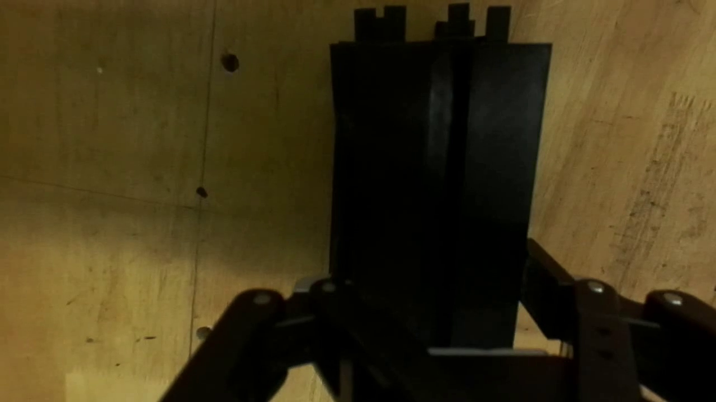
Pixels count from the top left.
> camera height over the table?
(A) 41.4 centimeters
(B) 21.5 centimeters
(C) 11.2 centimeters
B
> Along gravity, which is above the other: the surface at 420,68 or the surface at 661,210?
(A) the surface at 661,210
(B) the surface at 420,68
B
